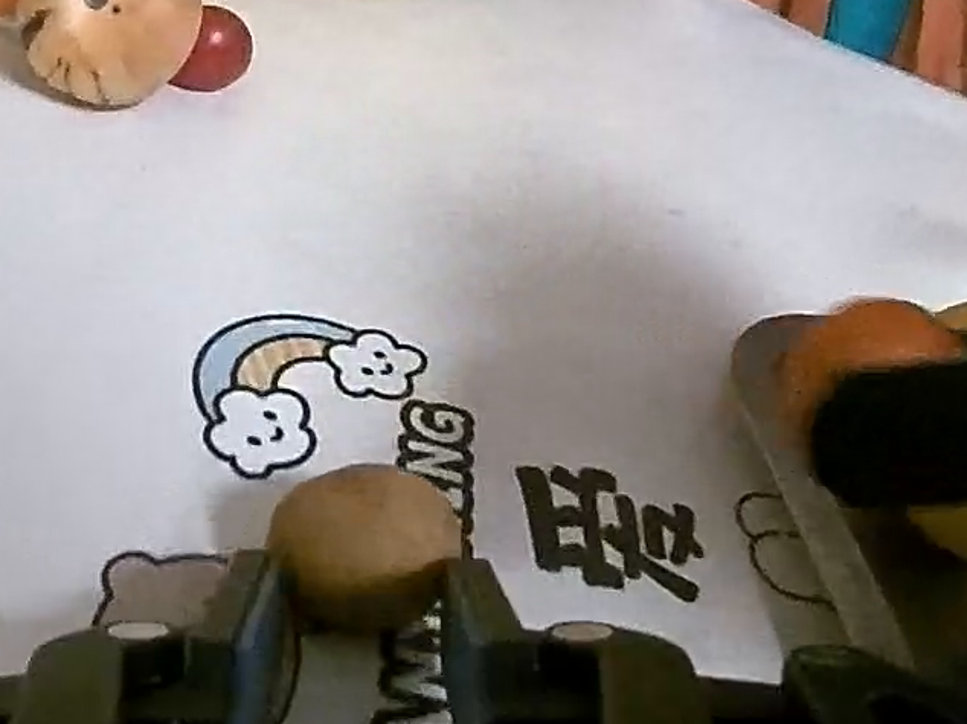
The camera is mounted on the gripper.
To make the round tan-brown fruit @ 107,8 as far from the camera as the tan round fruit @ 362,544, which way would the round tan-brown fruit @ 107,8 need to move, away from the camera or toward the camera? Answer: toward the camera
If the tan round fruit @ 362,544 were perfectly sharp in this shot, would any blur on the round tan-brown fruit @ 107,8 come from it being in front of the focus or behind the focus? Answer: behind the focus
Suppose a haze effect is added that grows stronger toward the bottom of the picture; which of the tan round fruit @ 362,544 or the round tan-brown fruit @ 107,8 looks hazier? Answer: the tan round fruit
If I poke the right side of the tan round fruit @ 362,544, as seen in the image, does it move closer to the round tan-brown fruit @ 107,8? Answer: yes
After a top-bottom mirror of this image, would the round tan-brown fruit @ 107,8 sit in the left or right half? Answer: left
